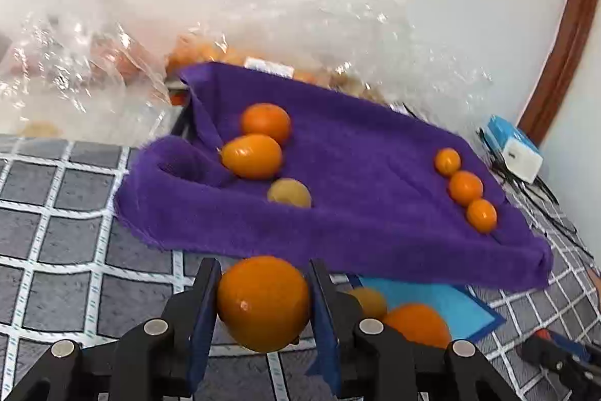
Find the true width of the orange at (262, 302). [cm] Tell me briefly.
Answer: The real width of the orange at (262, 302) is roughly 3.0 centimeters.
